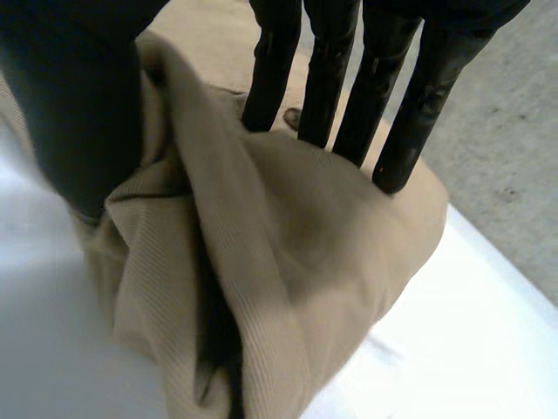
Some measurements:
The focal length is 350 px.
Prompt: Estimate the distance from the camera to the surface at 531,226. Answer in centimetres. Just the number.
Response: 53

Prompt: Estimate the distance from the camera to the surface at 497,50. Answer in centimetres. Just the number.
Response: 55

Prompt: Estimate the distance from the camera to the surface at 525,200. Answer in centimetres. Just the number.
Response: 53

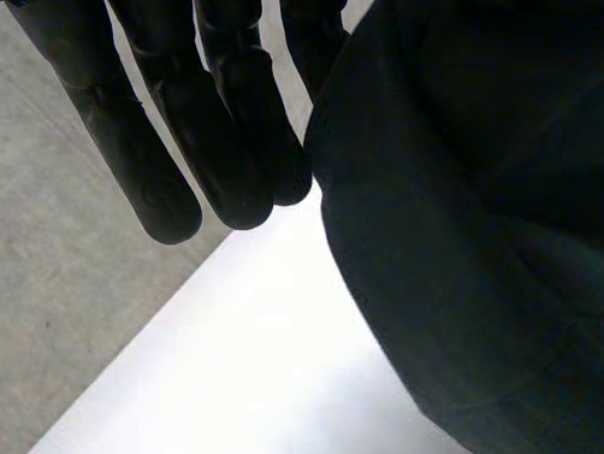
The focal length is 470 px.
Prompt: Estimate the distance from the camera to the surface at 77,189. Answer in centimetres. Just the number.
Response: 65

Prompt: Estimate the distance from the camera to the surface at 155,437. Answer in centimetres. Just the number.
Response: 43

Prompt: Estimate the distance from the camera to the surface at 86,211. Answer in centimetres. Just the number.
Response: 66

